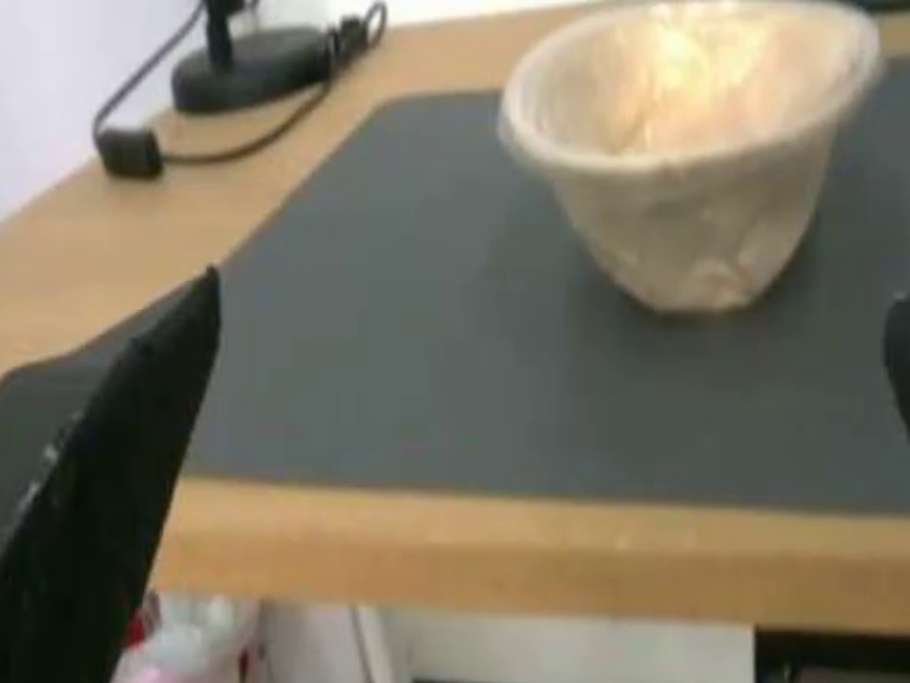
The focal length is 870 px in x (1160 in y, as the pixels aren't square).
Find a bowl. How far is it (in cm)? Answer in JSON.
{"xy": [676, 121], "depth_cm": 42.2}
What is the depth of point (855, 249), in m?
0.375
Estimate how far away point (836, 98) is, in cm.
29.8
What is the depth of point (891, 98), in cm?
50.3
